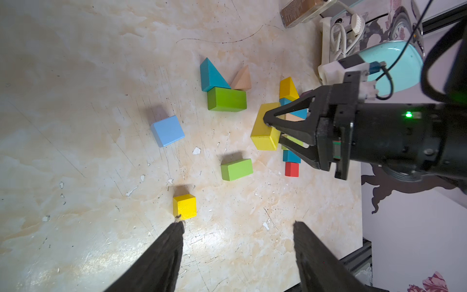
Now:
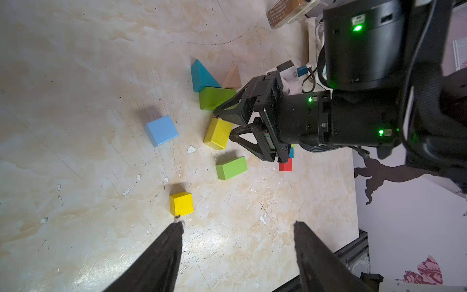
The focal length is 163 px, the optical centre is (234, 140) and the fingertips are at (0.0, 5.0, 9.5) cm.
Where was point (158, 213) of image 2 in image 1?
[160, 215]
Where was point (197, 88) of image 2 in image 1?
[206, 87]
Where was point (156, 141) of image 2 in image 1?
[162, 141]
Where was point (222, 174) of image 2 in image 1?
[227, 175]
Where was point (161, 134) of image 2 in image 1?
[167, 135]
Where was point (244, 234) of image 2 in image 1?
[246, 239]
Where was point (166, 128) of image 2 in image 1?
[173, 129]
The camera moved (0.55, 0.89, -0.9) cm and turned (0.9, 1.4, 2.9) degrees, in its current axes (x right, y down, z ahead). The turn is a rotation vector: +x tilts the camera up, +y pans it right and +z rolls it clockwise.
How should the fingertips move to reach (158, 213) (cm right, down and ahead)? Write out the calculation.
Same point in image 1: (160, 215)
Lens distortion: small
Corrected for the turn = (160, 215) rotated by (-0.9, -1.4, -2.9) degrees = (159, 223)
Parallax in y = 223 - 213 = 10 px
Pixels from centre = 223 - 140 = 83 px
Depth = (focal length * move down - pixels from centre * move ahead) / parallax = (163 * 0.89 - 83 * (-0.9)) / 10 = (145.07 - (-74.7)) / 10 = 219.77 / 10 = 22.0 cm
Right of the camera ≈ -10.4 cm
Down from the camera ≈ 9.3 cm
Offset = (right, down, depth) - fingertips = (-10.4, 9.3, 22.0) - (0.0, 5.0, 9.5) = (-10.4, 4.3, 12.5) cm
Between the fingers? no
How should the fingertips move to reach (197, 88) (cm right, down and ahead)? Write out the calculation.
Same point in image 1: (206, 87)
Lens distortion: small
Corrected for the turn = (206, 87) rotated by (-0.9, -1.4, -2.9) degrees = (199, 91)
Parallax in y = 91 - 88 = 3 px, too small to triangulate
Estimated depth ≈ 26.5 cm
Right of the camera ≈ -6.1 cm
Down from the camera ≈ -7.9 cm
Offset = (right, down, depth) - fingertips = (-6.1, -7.9, 26.5) - (0.0, 5.0, 9.5) = (-6.1, -12.9, 17.0) cm
Between the fingers? no
